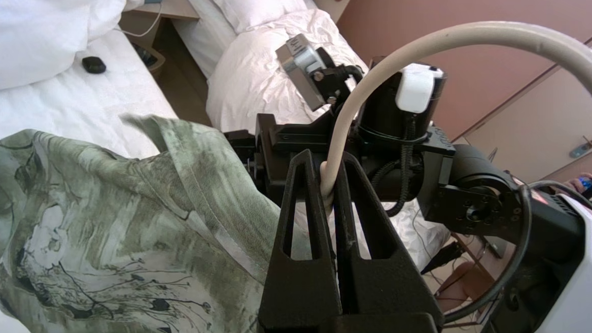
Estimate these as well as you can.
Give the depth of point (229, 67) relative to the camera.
1432mm
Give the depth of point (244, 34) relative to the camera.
1458mm
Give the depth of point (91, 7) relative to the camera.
911mm
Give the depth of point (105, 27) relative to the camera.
973mm
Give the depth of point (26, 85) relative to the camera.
857mm
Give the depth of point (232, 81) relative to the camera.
1411mm
